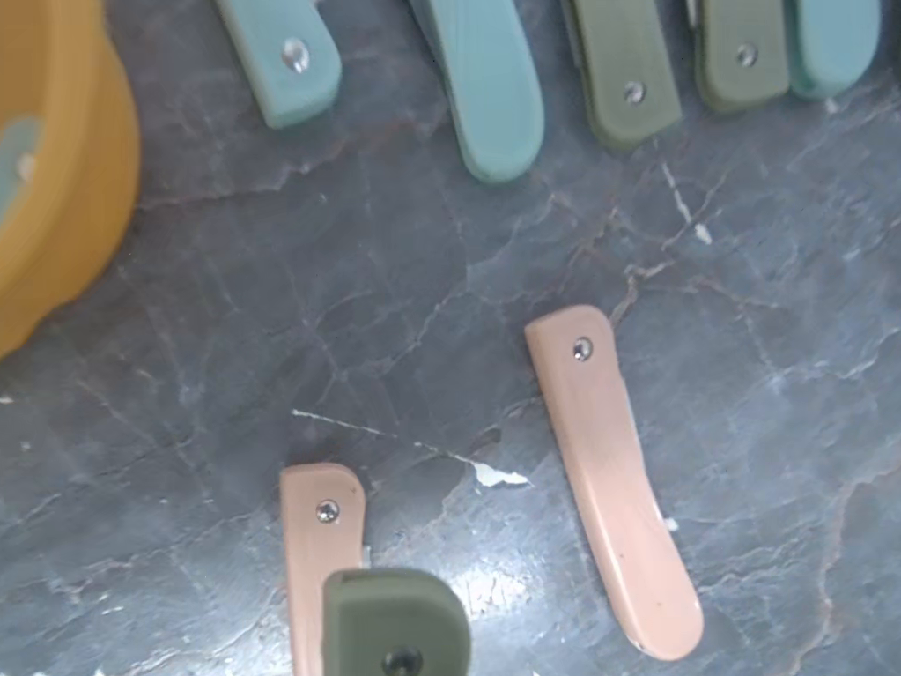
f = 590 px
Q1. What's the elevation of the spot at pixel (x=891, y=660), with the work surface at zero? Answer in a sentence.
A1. It's 0.0 inches up.

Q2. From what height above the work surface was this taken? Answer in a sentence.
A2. The camera is at 6.2 inches.

